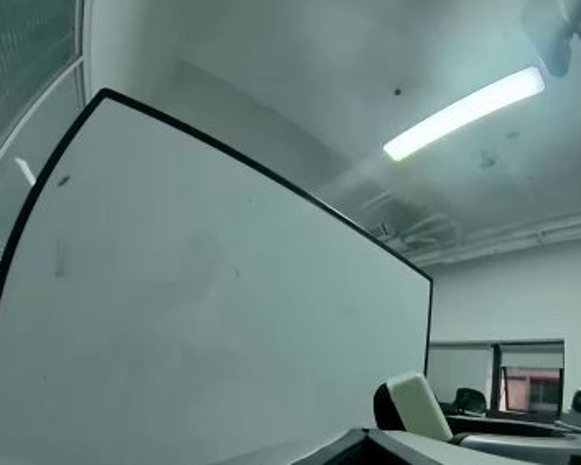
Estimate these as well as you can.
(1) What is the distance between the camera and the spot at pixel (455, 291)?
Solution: That's 254.4 cm.
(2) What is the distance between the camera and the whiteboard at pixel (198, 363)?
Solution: That's 42.6 cm.
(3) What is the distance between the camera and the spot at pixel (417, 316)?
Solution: That's 80.8 cm.
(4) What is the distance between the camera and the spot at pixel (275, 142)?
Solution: That's 284.3 cm.
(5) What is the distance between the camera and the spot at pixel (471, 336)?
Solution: That's 210.8 cm.
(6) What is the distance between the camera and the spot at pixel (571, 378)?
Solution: That's 100.2 cm.
